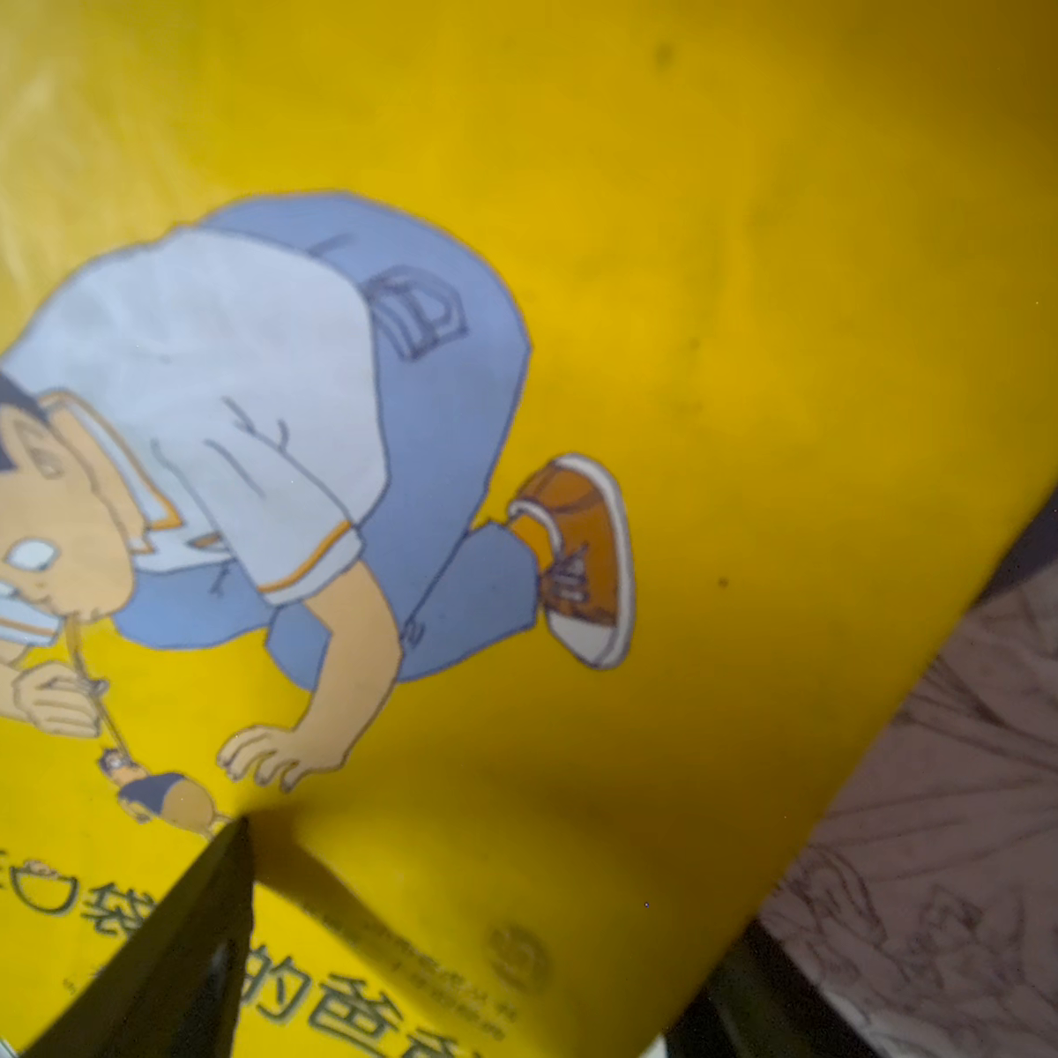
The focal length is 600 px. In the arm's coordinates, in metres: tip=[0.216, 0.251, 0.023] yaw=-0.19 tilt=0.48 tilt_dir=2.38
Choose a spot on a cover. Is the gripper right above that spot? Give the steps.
Cover: pixel (712, 274)
Going straight down, the gripper lands at: (437, 856)
Offset right in the picture: about 0.033 m
Offset up in the picture: about 0.077 m
Picture right, in the arm's axes = (cos(yaw), sin(yaw)) = (cos(-0.19), sin(-0.19)) = (0.982, -0.189)
Picture up, in the arm's axes = (-sin(yaw), cos(yaw)) = (0.189, 0.982)
Move = offset right * picture right + offset up * picture up = 0.033 * (0.982, -0.189) + 0.077 * (0.189, 0.982) = (0.047, 0.069) m
Target = tip + move = (0.216, 0.251) + (0.047, 0.069) = (0.263, 0.320) m
Length of the move = sqrt(0.047^2 + 0.069^2) = 0.083 m
Lined up (within 0.02 m)? 0.083 >= 0.02, so no
